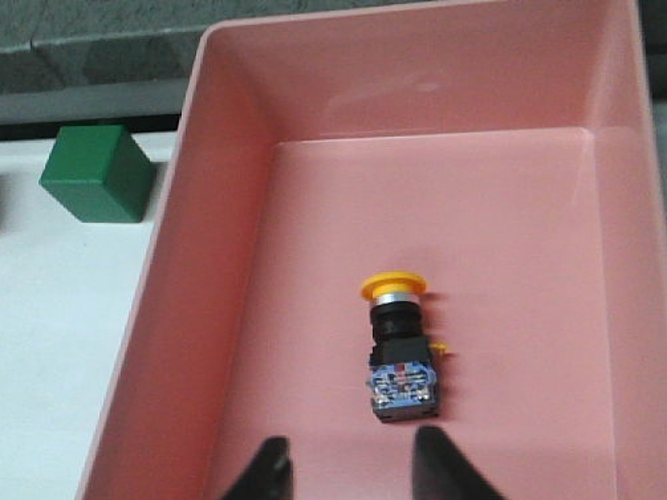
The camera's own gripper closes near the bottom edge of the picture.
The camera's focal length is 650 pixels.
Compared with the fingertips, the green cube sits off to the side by 6.6 inches to the left.
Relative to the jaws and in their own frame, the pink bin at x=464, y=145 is 2.8 inches to the right, 0.7 inches up and 13.6 inches forward.
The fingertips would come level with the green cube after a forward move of 13.0 inches.
